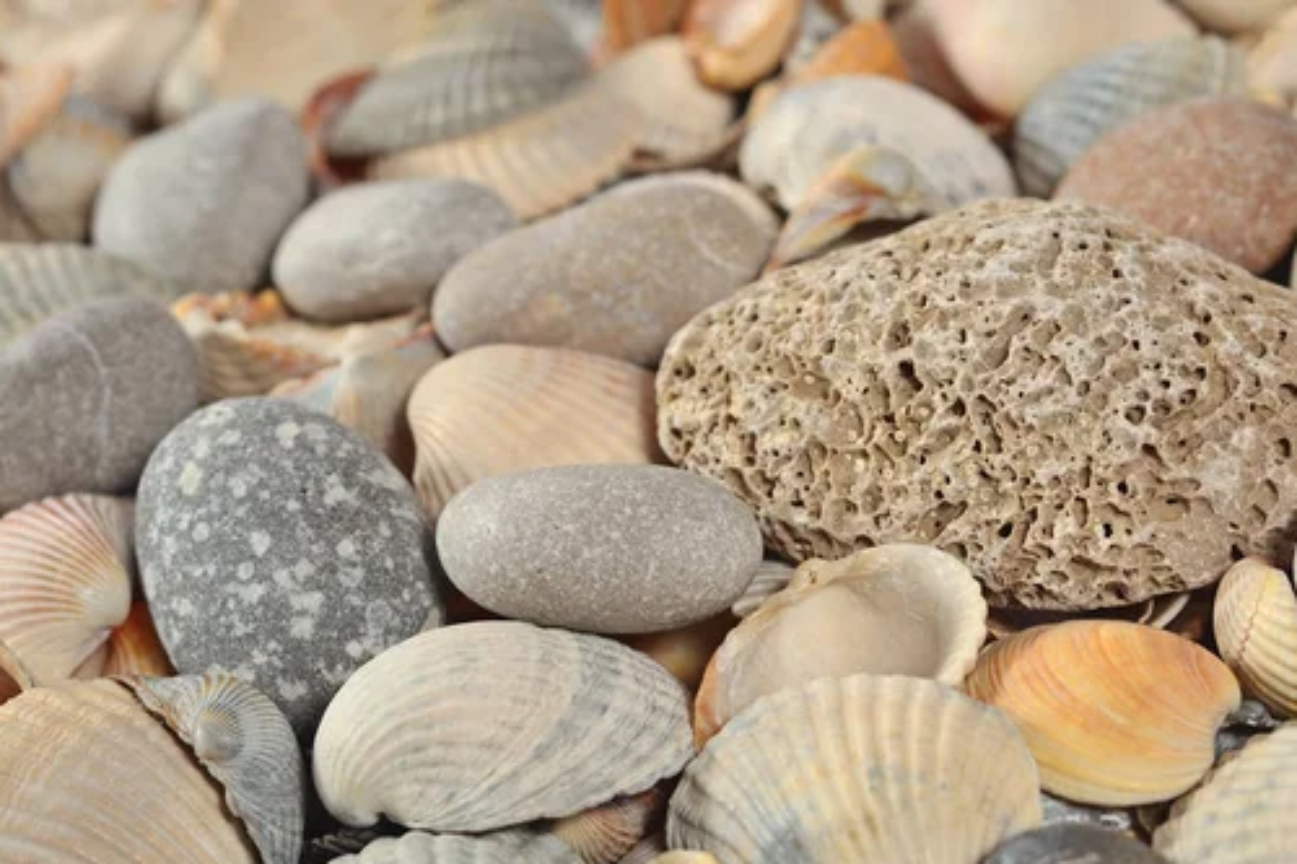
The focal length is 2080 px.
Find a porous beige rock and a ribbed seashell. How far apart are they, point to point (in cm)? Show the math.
Porous beige rock: at (1025, 403), depth ≈ 16.3 cm
Ribbed seashell: at (865, 810), depth ≈ 14.6 cm
Difference across the image ≈ 3.2 cm
Depth difference = 16.3 - 14.6 = 1.7 cm
Straight-line distance = √(difference across the image² + depth difference²) = √(3.2² + 1.7²) = 3.6 cm
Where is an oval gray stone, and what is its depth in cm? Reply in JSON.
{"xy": [610, 268], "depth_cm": 19.0}
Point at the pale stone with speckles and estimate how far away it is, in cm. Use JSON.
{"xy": [281, 551], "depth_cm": 16.4}
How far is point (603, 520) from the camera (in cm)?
16.0
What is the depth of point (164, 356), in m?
0.19
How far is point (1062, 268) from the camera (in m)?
0.17
